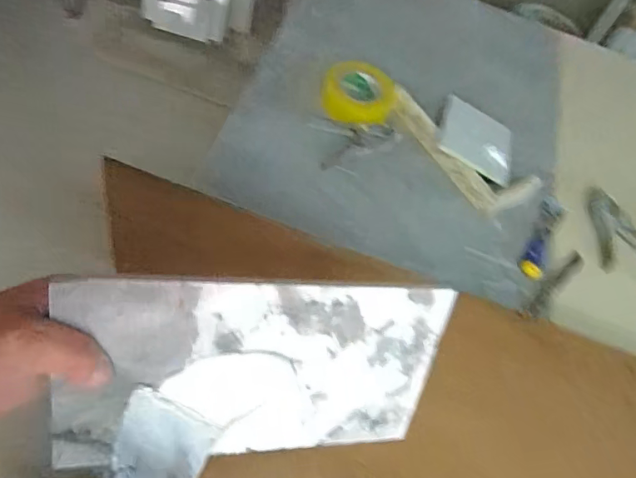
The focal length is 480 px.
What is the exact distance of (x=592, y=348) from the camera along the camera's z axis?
686 millimetres

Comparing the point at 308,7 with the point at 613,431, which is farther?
the point at 308,7

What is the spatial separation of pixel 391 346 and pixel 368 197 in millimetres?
440

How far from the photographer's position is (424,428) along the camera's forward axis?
60.0 centimetres

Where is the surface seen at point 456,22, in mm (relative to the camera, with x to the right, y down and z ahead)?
(294, -462, 1030)

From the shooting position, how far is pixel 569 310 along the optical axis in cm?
75.3

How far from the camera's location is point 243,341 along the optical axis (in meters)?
0.32

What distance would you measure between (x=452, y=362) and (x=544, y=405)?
0.14 meters

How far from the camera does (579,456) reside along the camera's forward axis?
61.8 cm

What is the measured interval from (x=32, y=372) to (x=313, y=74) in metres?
0.76

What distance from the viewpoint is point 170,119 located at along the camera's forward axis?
190.9 cm

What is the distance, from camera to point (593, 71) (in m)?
1.28

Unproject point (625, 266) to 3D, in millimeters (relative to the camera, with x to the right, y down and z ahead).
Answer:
(509, 46, 807)

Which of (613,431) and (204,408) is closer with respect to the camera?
(204,408)

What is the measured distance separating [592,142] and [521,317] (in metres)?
0.84

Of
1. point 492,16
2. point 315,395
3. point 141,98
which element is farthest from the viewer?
point 141,98

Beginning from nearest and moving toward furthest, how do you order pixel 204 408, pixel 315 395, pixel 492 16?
1. pixel 204 408
2. pixel 315 395
3. pixel 492 16

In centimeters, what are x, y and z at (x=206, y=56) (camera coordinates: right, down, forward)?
(-45.1, -73.4, 190.6)

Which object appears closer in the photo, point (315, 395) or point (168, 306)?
point (168, 306)

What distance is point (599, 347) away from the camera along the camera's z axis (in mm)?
690

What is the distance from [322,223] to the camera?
0.77m

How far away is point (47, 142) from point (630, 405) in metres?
2.17
